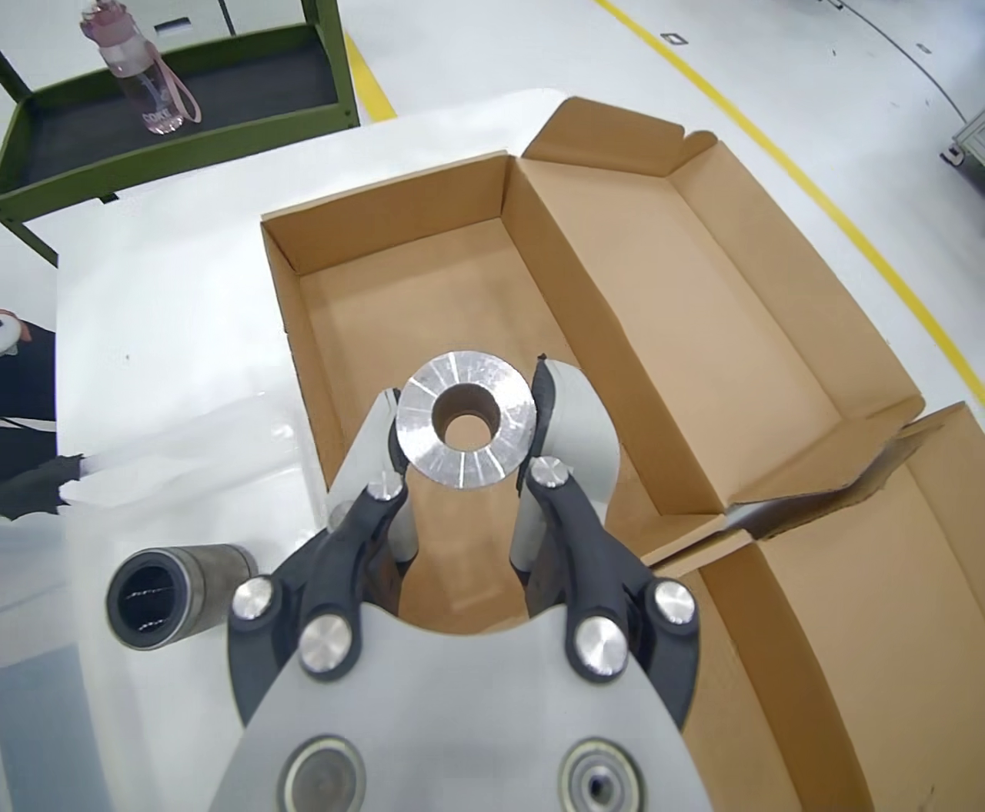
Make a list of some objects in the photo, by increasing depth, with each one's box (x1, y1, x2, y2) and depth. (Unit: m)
1. metal cylindrical bearing: [106, 544, 257, 651], 0.202 m
2. clear plastic bag: [60, 394, 325, 812], 0.215 m
3. open cardboard box: [262, 98, 923, 632], 0.270 m
4. pink water bottle: [80, 0, 202, 135], 0.637 m
5. green metal cart: [0, 0, 359, 265], 0.758 m

